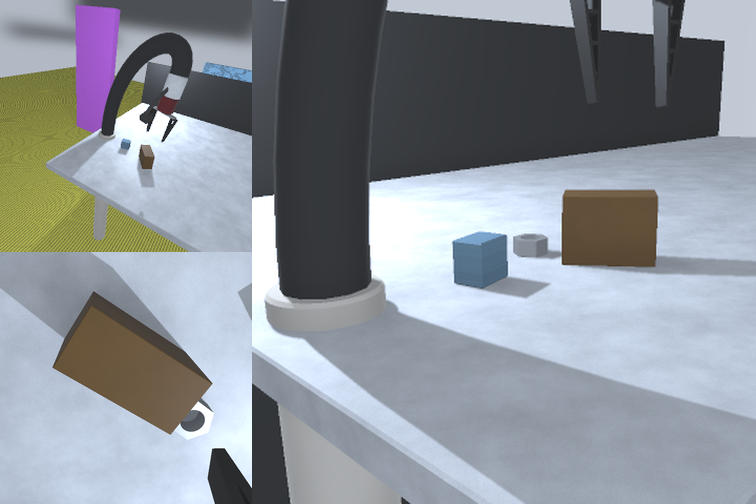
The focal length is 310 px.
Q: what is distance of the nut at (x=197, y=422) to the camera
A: 10.6 in
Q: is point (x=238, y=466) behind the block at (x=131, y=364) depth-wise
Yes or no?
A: yes
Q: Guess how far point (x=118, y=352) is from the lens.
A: 7.0 in
